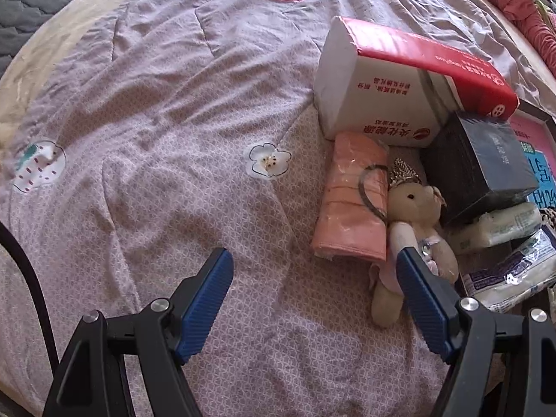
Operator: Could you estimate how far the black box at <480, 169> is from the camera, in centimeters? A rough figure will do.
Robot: 16 centimeters
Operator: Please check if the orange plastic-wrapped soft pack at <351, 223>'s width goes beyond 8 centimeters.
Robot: No
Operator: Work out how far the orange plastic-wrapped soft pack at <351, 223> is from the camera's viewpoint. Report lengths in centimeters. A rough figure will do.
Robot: 16 centimeters
